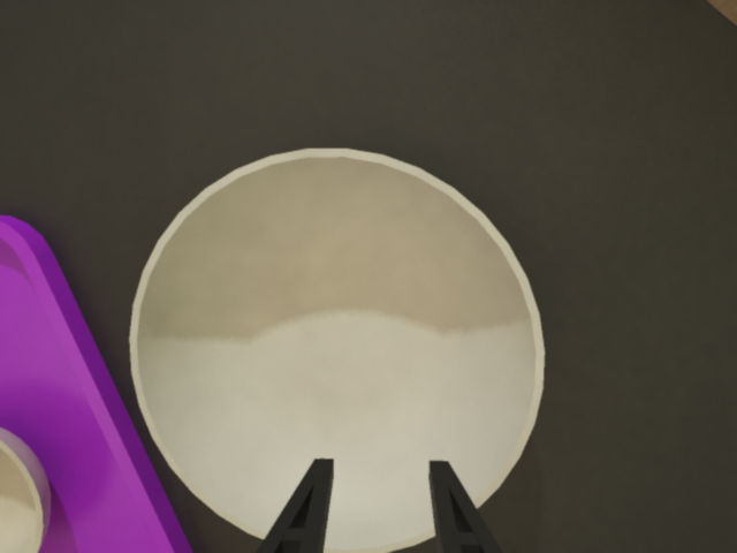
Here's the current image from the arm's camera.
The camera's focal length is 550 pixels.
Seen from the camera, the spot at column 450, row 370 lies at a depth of 0.238 m.
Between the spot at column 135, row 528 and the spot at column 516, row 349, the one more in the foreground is the spot at column 516, row 349.
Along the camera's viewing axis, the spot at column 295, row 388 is 0.251 m out.
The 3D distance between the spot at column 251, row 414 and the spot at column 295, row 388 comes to 0.023 m.
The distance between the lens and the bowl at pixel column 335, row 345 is 0.246 m.
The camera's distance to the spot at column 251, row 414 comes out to 0.249 m.
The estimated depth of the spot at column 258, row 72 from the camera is 0.237 m.
